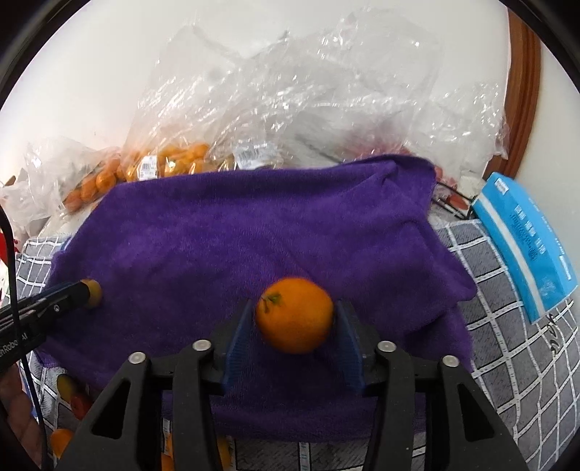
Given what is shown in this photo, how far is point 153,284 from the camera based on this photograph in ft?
0.506

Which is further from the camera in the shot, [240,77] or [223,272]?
[240,77]

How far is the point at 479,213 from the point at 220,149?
1.028 feet

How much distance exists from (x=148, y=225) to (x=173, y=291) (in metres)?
0.096

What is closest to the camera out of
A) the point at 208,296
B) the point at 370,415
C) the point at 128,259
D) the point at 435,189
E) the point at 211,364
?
the point at 211,364

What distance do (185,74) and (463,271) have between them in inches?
14.54

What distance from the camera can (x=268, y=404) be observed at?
10.1 centimetres

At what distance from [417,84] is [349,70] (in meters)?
0.063

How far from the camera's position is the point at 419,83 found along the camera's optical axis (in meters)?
0.135

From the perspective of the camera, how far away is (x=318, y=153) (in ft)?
0.757

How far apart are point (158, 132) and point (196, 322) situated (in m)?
0.269

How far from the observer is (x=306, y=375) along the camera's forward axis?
11.3 cm

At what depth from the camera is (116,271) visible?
0.161 m

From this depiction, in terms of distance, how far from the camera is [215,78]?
0.219 meters

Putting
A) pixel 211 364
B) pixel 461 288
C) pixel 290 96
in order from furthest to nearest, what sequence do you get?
pixel 290 96
pixel 461 288
pixel 211 364

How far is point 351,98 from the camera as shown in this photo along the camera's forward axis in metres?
0.169

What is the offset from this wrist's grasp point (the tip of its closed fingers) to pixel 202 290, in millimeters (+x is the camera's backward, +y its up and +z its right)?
(-24, 4, -69)

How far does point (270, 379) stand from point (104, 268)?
0.627 feet

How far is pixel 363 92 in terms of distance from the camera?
16.0 centimetres

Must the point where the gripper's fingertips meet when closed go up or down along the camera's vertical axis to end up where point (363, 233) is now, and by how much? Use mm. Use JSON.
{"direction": "up", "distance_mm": 47}

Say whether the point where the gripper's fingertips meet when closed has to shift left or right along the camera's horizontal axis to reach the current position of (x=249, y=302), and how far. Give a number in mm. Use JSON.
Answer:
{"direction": "left", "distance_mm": 24}

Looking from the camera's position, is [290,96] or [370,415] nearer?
[370,415]

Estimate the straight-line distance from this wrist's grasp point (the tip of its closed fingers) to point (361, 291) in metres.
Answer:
0.047

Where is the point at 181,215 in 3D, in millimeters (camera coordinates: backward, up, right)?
(-209, 32, -116)

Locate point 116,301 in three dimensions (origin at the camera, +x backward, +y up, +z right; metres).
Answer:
(-0.140, -0.047, -0.150)

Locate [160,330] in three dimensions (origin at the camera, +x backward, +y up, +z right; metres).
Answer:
(-0.129, -0.059, -0.095)
